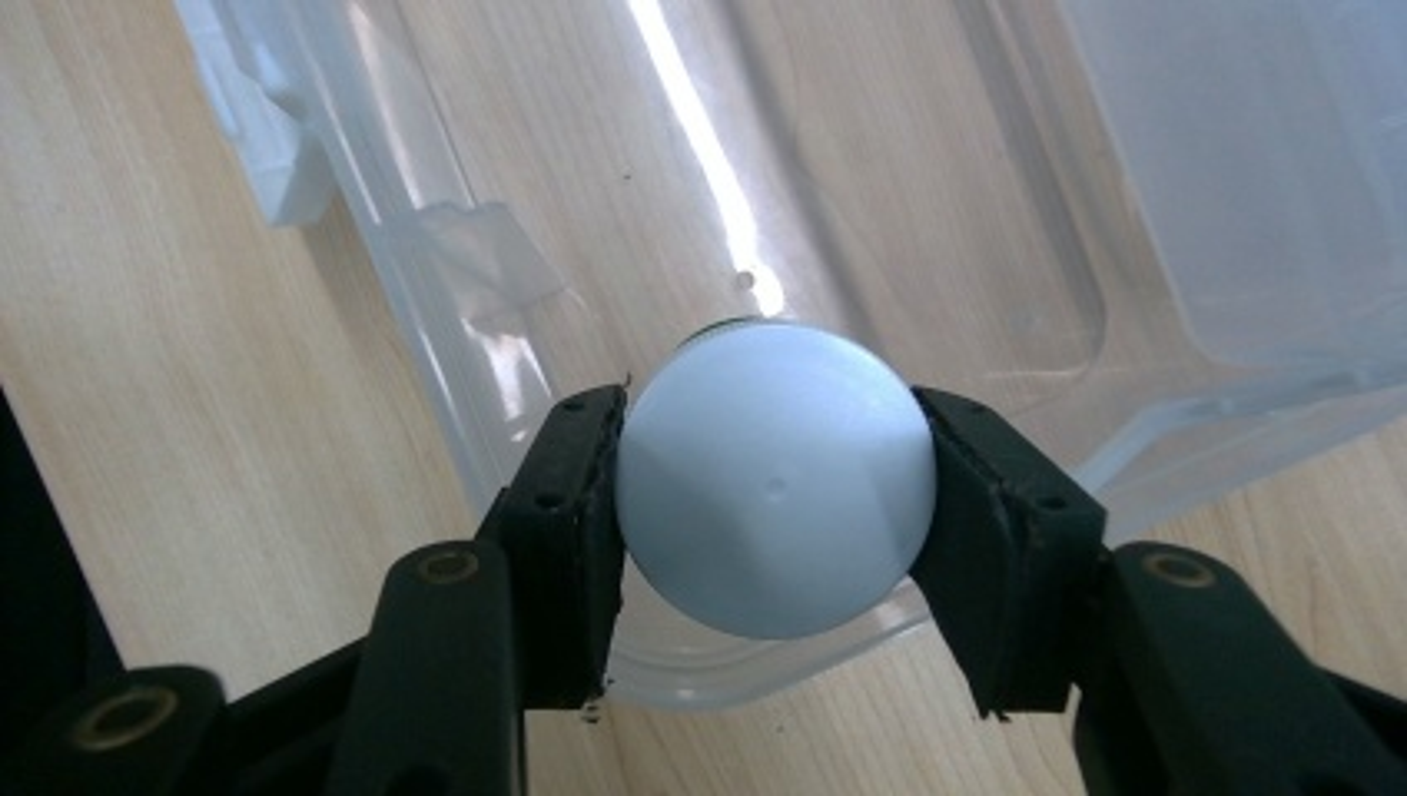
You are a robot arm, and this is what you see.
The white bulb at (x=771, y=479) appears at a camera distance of 8.6 cm.
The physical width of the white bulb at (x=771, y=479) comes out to 3.9 cm.
